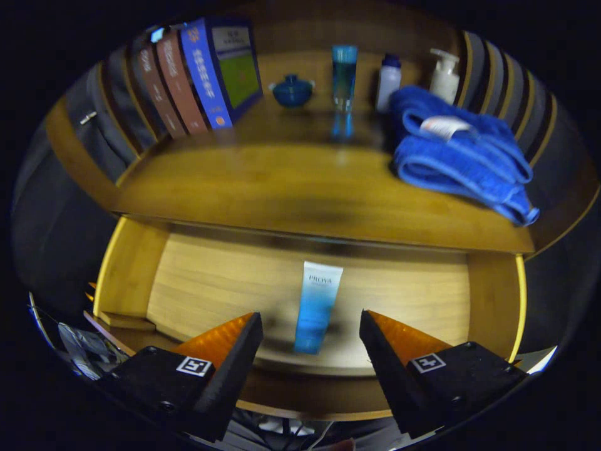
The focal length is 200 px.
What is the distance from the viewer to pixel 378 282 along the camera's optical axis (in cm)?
21.5

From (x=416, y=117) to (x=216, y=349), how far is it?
0.798 feet

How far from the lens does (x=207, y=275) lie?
0.241m

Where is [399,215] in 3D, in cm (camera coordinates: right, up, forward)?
(7.9, 1.0, 15.1)

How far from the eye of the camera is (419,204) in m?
0.156

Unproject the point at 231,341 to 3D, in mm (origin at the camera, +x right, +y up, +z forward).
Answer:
(-41, -76, 96)

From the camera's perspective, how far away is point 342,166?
0.622 feet

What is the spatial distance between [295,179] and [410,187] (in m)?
0.107

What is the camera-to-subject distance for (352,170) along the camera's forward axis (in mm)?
186

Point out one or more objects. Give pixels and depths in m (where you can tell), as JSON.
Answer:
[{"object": "folded blue towel", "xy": [452, 154], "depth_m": 0.125}, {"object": "desk", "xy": [293, 188], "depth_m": 0.177}, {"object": "slim blue-and-white tube", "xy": [317, 307]}, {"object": "small blue lidded pot", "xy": [292, 91], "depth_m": 0.245}, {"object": "open drawer", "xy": [488, 294]}]

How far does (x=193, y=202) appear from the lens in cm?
18.1

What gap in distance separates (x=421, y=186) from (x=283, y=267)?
0.585 ft

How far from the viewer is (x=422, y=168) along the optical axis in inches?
6.07

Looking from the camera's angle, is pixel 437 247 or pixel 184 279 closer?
pixel 437 247

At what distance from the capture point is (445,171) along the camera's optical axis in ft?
0.440

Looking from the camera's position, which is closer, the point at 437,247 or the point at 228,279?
the point at 437,247

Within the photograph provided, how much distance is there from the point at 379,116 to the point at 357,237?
245mm
